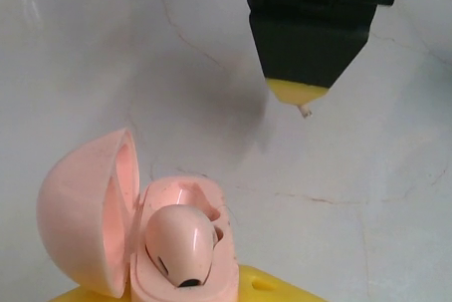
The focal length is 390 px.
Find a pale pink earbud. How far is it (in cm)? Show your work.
Pixel: (180, 236)
Opposite edges: (180, 204), (180, 286)
Size in the image = 286 − 204 = 82 px
Real size ≈ 1.5 cm
Distance = focal length × real size ÷ size in the image = 390 × 1.5 ÷ 82 = 7.1 cm
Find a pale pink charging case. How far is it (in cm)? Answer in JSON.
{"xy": [94, 215], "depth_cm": 6.6}
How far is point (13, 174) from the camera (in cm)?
24.6
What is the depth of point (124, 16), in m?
0.39
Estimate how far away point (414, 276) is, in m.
0.22
